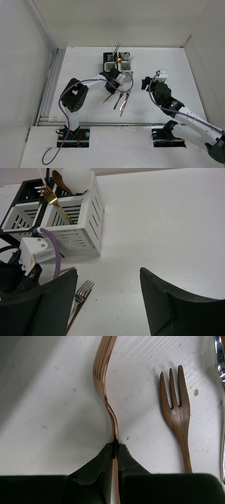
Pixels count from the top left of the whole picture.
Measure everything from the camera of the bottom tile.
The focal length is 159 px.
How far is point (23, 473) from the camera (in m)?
0.160
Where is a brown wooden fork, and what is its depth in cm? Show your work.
Location: (176, 407)
Edge pixels: (166, 422), (189, 418)
Apparent size = sqrt((189 - 166)**2 + (422 - 418)**2) = 23 px
Actual size ~ 2.1 cm
Distance from the camera = focal length * actual size / apparent size = 159 * 2.1 / 23 = 14.5 cm
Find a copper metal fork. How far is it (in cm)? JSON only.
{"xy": [100, 384], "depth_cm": 11.8}
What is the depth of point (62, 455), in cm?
15.2
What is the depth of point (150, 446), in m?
0.155
